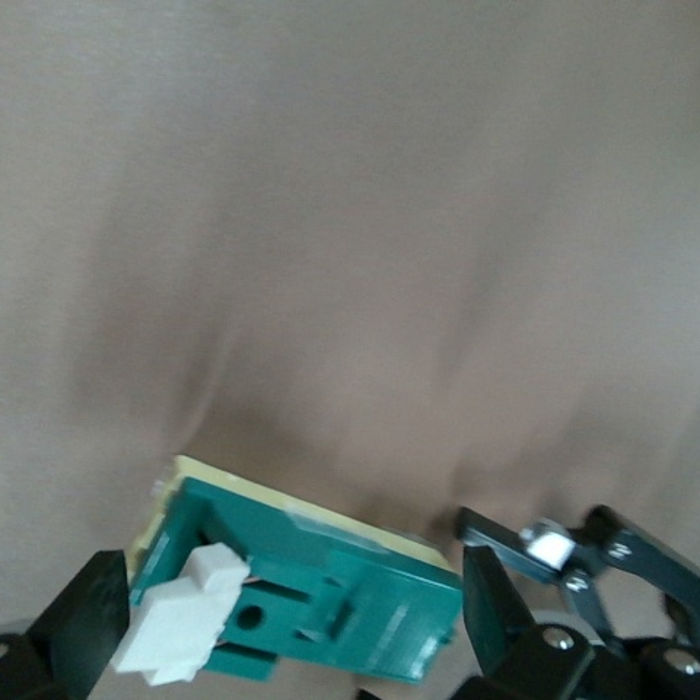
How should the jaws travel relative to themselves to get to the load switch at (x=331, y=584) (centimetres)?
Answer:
1.0cm right, then 2.0cm down, then 2.1cm forward.
